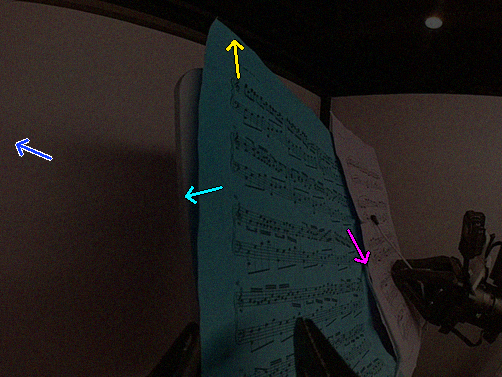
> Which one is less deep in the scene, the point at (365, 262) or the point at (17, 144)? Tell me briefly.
The point at (365, 262) sits closer.
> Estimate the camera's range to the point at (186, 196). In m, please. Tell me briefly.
Maybe 0.10 m.
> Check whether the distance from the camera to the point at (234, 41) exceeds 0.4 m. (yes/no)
No.
